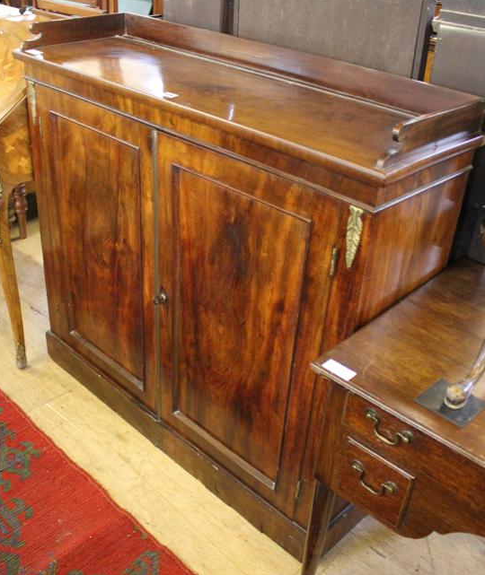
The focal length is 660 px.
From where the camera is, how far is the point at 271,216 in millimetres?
1404

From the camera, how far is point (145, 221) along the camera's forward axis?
1739 millimetres

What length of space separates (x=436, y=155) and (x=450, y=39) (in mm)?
347

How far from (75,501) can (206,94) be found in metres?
1.18

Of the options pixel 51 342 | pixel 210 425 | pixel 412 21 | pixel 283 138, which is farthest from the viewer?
pixel 51 342

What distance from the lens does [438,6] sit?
3094 mm

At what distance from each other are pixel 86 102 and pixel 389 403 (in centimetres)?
111

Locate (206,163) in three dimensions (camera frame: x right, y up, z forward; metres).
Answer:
(-0.08, 0.28, 1.49)

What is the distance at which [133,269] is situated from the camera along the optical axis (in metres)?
1.86

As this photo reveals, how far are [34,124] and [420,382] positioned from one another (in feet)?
4.48

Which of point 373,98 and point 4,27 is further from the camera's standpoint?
point 4,27

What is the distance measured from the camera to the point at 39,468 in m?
1.98

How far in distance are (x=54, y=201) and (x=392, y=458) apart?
4.33 ft

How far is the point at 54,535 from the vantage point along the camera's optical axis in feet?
5.85

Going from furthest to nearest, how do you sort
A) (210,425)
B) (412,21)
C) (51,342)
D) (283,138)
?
(51,342) → (210,425) → (412,21) → (283,138)

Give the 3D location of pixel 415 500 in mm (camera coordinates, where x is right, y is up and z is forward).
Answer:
(320, -394, 1222)

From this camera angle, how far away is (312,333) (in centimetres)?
143

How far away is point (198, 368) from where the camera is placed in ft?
5.85

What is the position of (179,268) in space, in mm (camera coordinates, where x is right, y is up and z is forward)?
(-163, 48, 1701)

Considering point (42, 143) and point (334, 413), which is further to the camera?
point (42, 143)

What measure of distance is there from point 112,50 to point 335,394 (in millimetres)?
1214

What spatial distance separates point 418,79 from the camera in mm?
1559

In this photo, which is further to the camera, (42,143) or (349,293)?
(42,143)
